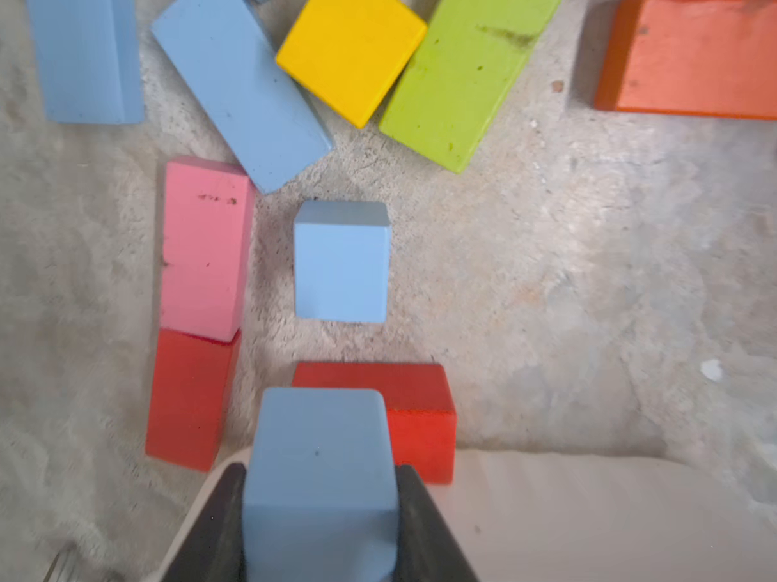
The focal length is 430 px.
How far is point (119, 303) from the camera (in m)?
0.171
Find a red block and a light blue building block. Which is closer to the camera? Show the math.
Red block: pixel (414, 387), depth ≈ 15.3 cm
Light blue building block: pixel (320, 496), depth ≈ 7.3 cm
Comparison: 7.3 < 15.3
Closer: light blue building block
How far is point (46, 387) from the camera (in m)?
0.187
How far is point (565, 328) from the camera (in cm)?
15.6
